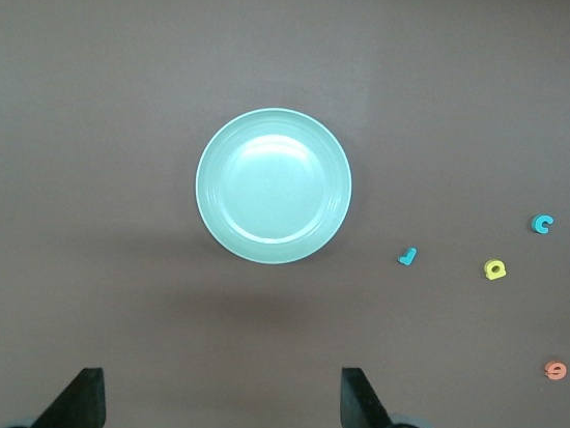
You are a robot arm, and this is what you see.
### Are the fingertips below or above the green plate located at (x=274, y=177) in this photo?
below

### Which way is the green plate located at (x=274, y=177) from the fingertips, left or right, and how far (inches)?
right by 1.7

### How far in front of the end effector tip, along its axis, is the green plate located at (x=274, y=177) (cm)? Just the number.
37.1

